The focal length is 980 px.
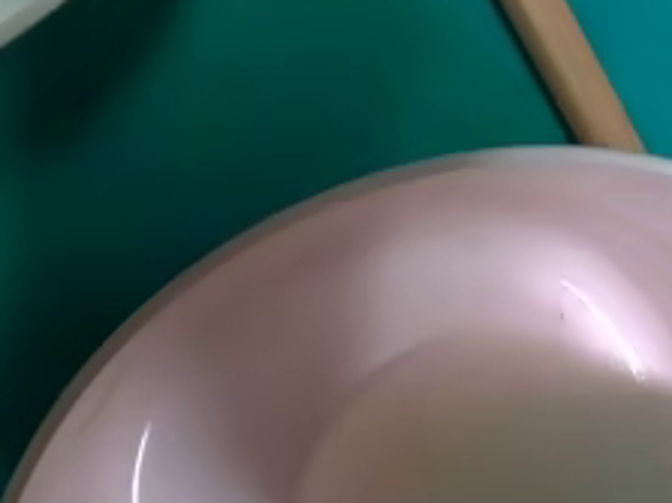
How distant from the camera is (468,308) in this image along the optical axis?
0.14 meters

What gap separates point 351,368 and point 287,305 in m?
0.01

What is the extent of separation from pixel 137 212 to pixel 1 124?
0.02m

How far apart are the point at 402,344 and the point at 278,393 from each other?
0.063ft

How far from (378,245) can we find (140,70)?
40 mm

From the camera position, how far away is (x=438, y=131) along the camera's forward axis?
0.14m

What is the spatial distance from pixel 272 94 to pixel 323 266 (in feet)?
0.08

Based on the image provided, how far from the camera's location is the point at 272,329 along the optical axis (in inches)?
5.45

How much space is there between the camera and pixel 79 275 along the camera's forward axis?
13.9cm

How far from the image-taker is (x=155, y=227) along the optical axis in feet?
0.46

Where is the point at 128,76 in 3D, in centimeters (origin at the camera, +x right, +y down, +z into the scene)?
(-2.9, -2.4, 13.5)

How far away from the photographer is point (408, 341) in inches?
5.60

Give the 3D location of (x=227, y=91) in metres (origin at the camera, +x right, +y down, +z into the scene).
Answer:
(-0.015, -0.022, 0.138)

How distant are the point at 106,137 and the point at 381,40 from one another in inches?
1.58

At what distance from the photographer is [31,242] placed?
0.14 m

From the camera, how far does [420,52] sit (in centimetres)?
14.1

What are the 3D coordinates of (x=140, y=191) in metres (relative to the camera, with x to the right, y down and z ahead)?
(-0.028, -0.008, 0.138)

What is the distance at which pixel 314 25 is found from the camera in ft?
0.45
